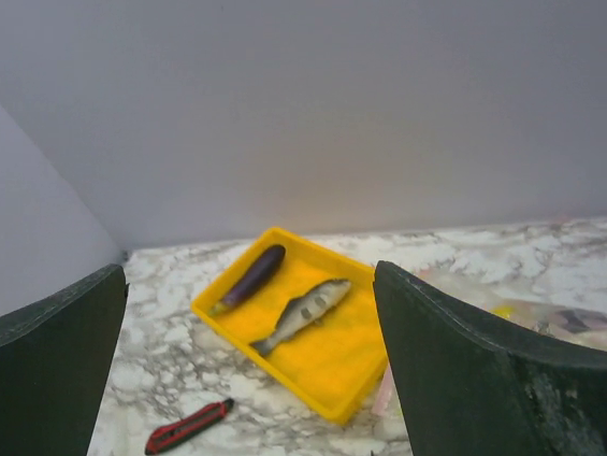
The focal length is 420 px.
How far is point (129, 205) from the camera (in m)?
1.043
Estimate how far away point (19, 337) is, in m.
0.085
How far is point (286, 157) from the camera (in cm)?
81.5
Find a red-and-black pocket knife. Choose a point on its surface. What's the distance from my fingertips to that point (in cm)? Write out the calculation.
Where the fingertips would meet: pixel (248, 273), depth ≈ 14.9 cm
Red-and-black pocket knife: pixel (173, 435), depth ≈ 67.4 cm
Ahead = object depth - fingertip depth = 67.4 - 14.9 = 52.5 cm
Right of the fingertips ≈ -14.3 cm
Down from the fingertips ≈ 33.0 cm
Distance = √(ahead² + right² + down²) = √(52.5² + (-14.3)² + 33.0²) = 63.6 cm
